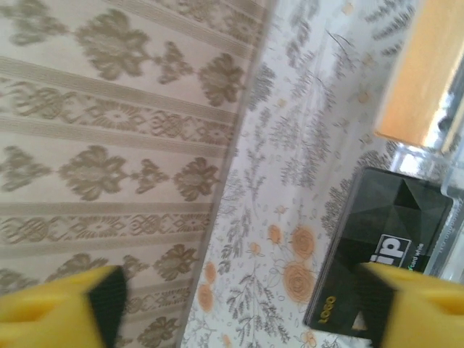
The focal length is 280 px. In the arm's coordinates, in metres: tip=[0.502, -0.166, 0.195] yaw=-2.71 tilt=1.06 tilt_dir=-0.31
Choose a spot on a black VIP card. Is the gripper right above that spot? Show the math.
Black VIP card: at (395, 213)
Spot straight below the gripper: (344, 261)
Error right in the image ≈ 0.017 m
Error up in the image ≈ 0.022 m
Image right, in the arm's axes = (cos(yaw), sin(yaw)) = (cos(-2.71), sin(-2.71)) = (-0.908, -0.418)
Image up, in the arm's axes = (-sin(yaw), cos(yaw)) = (0.418, -0.908)
Move = error right * image right + error up * image up = 0.017 * (-0.908, -0.418) + 0.022 * (0.418, -0.908) = (-0.006, -0.027) m
Goal = tip + move = (0.502, -0.166) + (-0.006, -0.027) = (0.496, -0.193) m
Distance to move = sqrt((-0.006)^2 + (-0.027)^2) = 0.028 m
Lined up (within 0.02 m)? 0.028 >= 0.02, so no
